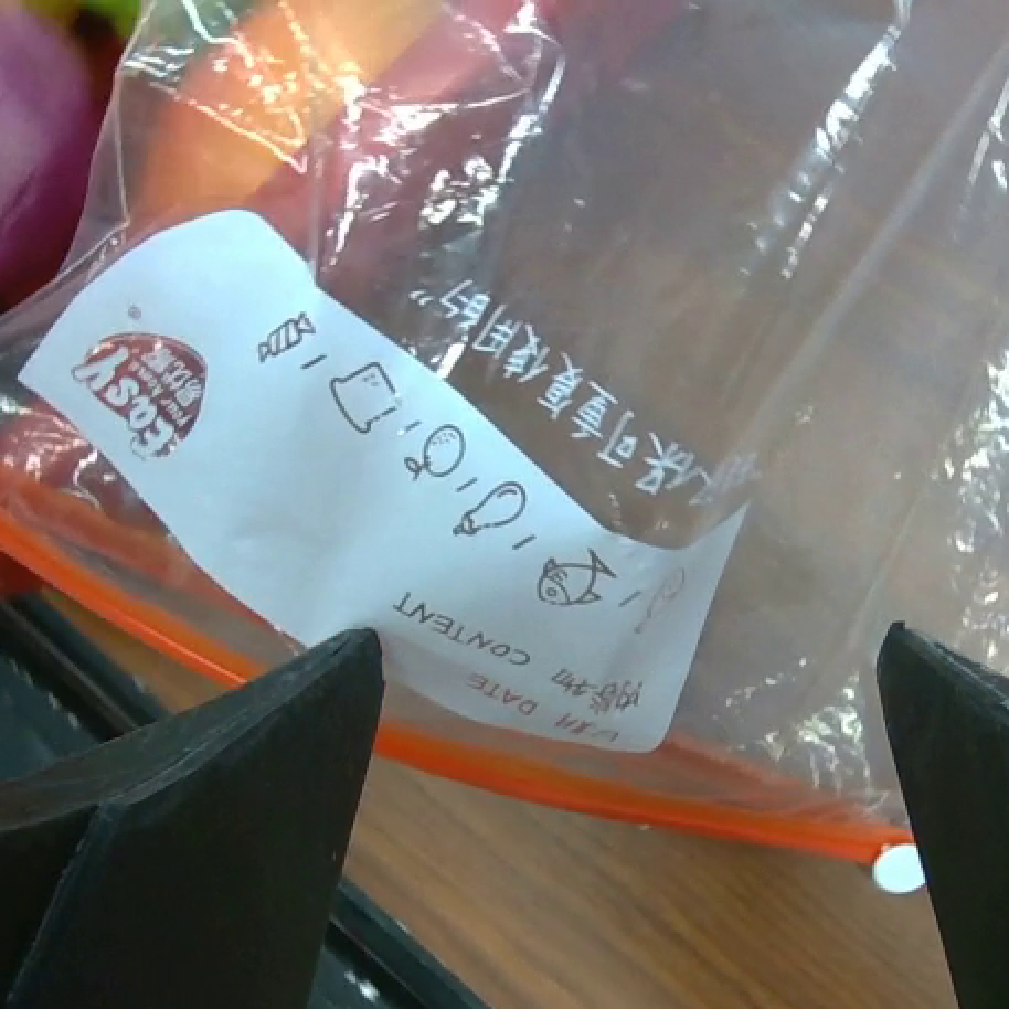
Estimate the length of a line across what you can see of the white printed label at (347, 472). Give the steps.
Real size ~ 12.5 cm
Edges: (72, 302), (682, 679)
Size in the image = sqrt((682 - 72)**2 + (679 - 302)**2) = 717 px
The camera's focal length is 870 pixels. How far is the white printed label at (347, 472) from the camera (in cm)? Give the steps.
Depth = focal length * real size / size in the image = 870 * 12.5 / 717 = 15.2 cm
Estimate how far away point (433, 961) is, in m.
0.25
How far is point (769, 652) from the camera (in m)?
0.24
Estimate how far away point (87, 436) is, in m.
0.15
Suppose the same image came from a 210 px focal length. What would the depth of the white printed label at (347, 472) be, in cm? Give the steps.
Depth = focal length * real size / size in the image = 210 * 12.5 / 717 = 3.7 cm
